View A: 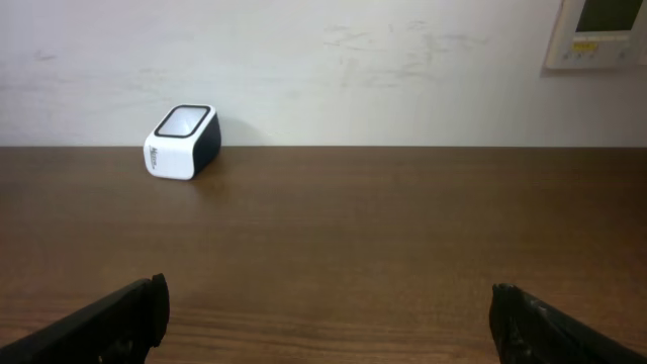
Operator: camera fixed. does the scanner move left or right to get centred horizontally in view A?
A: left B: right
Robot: B
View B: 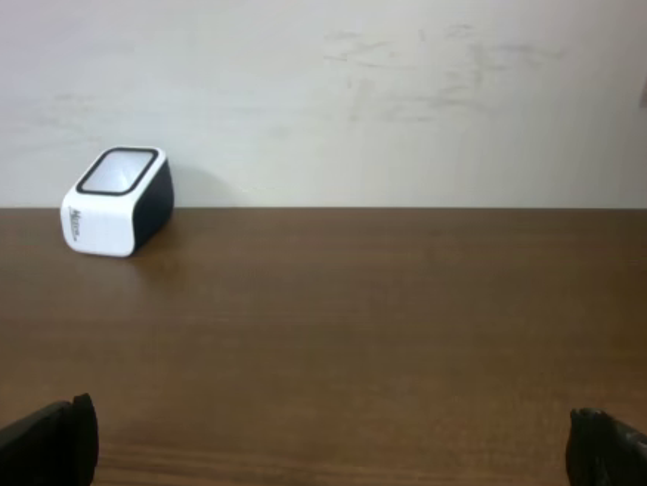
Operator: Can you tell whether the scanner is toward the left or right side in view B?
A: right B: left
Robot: B
